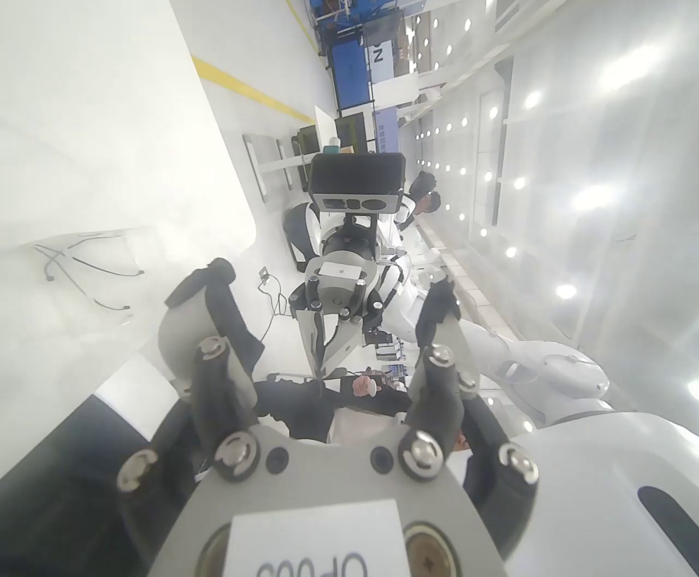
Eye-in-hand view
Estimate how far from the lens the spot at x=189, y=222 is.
Roughly 15.6 inches from the viewpoint.
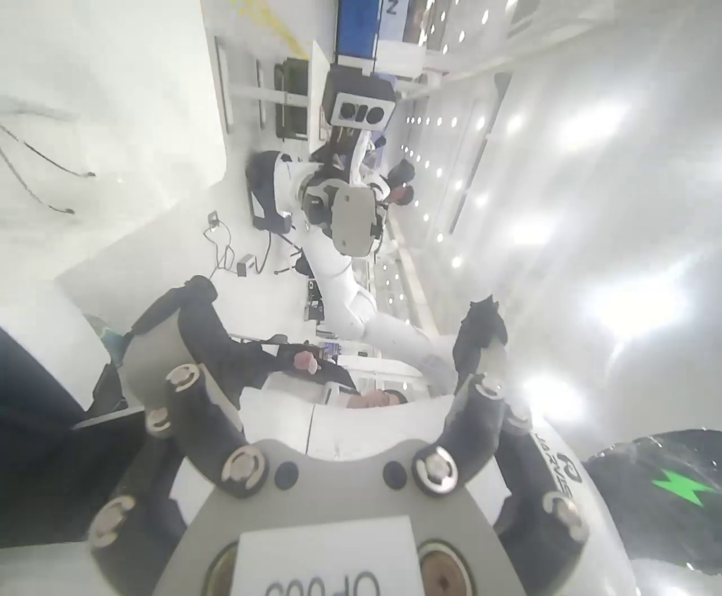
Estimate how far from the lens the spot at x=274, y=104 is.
Roughly 95.6 inches from the viewpoint.
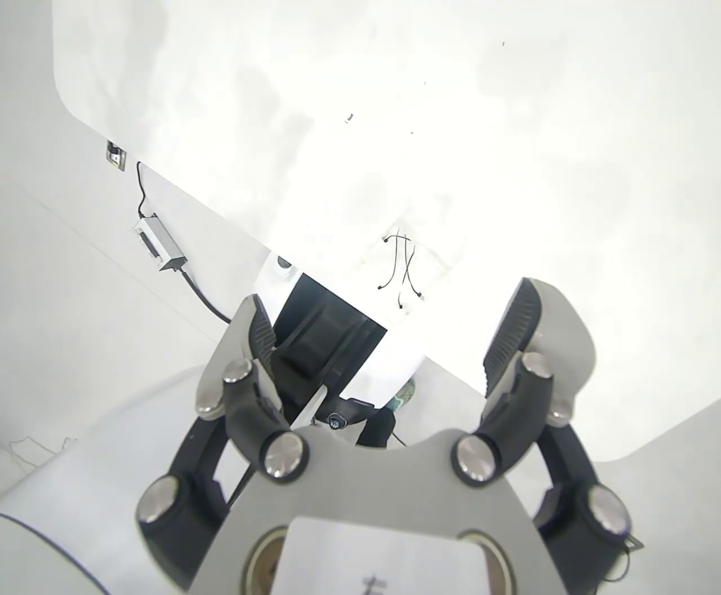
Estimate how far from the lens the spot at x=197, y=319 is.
Roughly 55.5 inches from the viewpoint.
